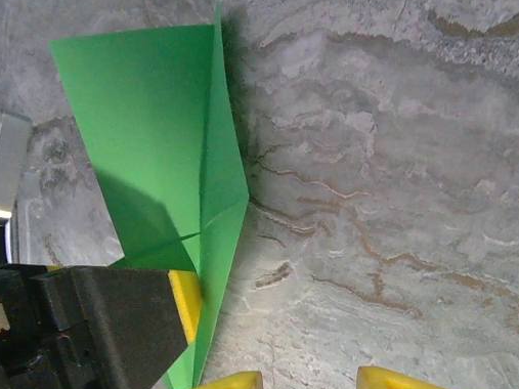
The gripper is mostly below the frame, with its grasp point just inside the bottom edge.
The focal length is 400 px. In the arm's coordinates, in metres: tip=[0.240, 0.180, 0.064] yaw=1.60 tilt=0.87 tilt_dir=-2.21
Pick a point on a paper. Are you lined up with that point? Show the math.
Paper: at (146, 90)
Going straight down, the gripper lands at: (415, 349)
Error right in the picture ≈ -0.111 m
Error up in the picture ≈ 0.110 m
Picture right, in the arm's axes = (cos(yaw), sin(yaw)) = (cos(1.60), sin(1.60)) = (-0.029, 1.000)
Picture up, in the arm's axes = (-sin(yaw), cos(yaw)) = (-1.000, -0.029)
Move = error right · picture right + error up · picture up = -0.111 · (-0.029, 1.000) + 0.110 · (-1.000, -0.029) = (-0.107, -0.114) m
New position = tip + move = (0.240, 0.180) + (-0.107, -0.114) = (0.133, 0.066) m
Length of the move = √((-0.107)² + (-0.114)²) = 0.156 m
Lined up (within 0.02 m)? 0.156 ≥ 0.02, so no
